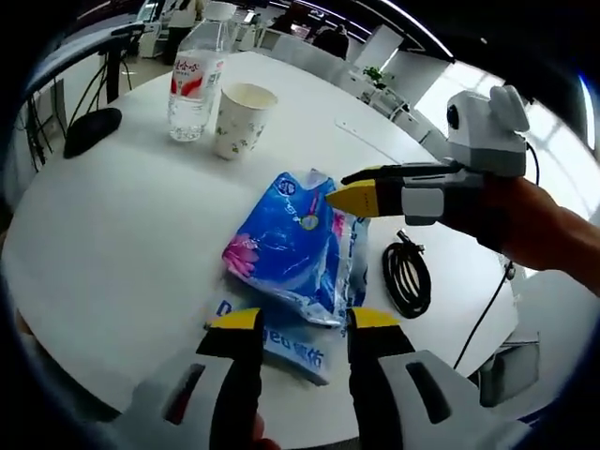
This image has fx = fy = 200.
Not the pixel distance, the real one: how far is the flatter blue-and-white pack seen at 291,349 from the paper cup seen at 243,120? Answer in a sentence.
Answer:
The 3D distance between the flatter blue-and-white pack seen at 291,349 and the paper cup seen at 243,120 comes to 0.200 meters.
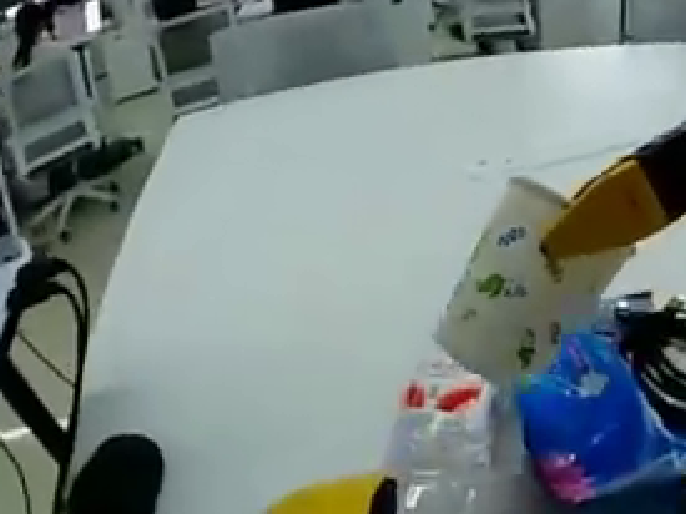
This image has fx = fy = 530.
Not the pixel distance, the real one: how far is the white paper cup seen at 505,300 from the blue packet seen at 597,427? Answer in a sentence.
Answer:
The 3D distance between the white paper cup seen at 505,300 and the blue packet seen at 597,427 comes to 0.120 meters.
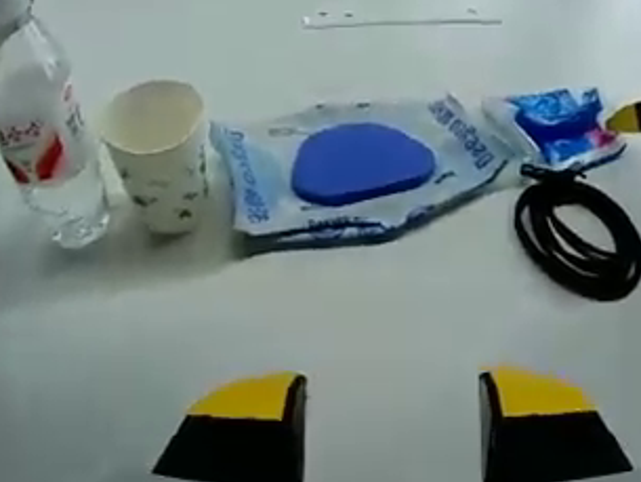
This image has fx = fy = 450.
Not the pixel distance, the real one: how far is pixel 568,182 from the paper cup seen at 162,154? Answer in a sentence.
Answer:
The 3D distance between pixel 568,182 and the paper cup seen at 162,154 comes to 0.290 meters.
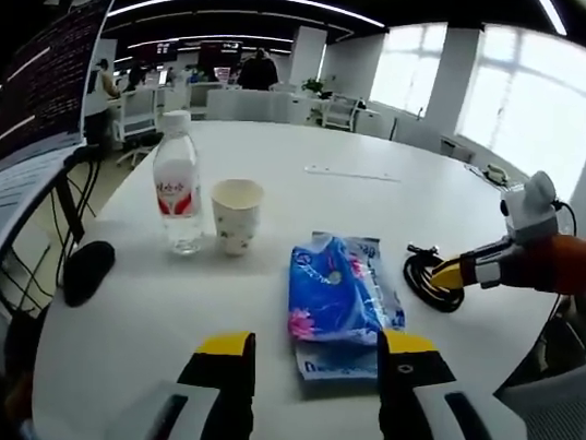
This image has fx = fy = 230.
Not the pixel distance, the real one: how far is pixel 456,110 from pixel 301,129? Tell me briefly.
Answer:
The 3D distance between pixel 456,110 and pixel 301,129 comes to 2.521 meters.
